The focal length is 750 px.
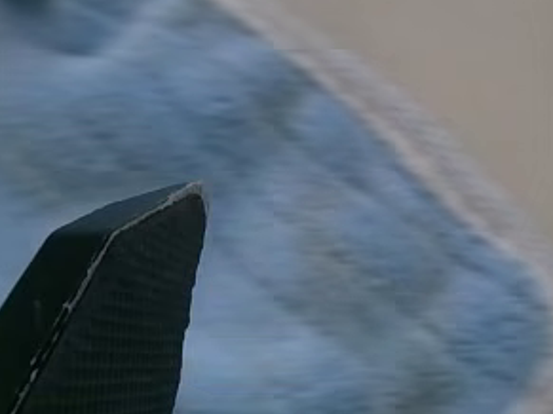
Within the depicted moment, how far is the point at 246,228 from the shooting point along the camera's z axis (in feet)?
0.449

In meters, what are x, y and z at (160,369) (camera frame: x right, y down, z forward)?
(-0.012, 0.018, 0.089)

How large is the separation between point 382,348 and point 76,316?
0.064 meters

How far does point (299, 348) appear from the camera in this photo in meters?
0.125

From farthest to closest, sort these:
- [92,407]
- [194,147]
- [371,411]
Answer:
[194,147] → [371,411] → [92,407]

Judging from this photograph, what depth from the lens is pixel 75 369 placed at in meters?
0.069

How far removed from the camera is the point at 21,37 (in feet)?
0.566

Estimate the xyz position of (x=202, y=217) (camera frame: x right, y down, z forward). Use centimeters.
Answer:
(-0.9, 0.1, 10.3)

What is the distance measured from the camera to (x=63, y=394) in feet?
0.222

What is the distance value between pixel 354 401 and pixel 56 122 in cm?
8.4

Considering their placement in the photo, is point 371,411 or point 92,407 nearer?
point 92,407

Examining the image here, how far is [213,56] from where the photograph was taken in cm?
15.5

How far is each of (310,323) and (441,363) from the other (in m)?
0.023

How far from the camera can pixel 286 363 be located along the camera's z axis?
124 millimetres

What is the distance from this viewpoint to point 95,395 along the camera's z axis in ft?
0.239

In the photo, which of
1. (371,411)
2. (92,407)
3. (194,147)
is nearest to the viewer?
(92,407)

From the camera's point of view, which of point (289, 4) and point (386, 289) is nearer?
point (386, 289)

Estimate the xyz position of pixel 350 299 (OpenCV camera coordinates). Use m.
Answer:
(0.013, 0.015, 0.127)

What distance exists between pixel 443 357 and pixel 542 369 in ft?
0.050

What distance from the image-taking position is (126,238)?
3.16 inches

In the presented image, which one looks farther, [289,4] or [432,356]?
[289,4]

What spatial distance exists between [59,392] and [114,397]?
0.034ft
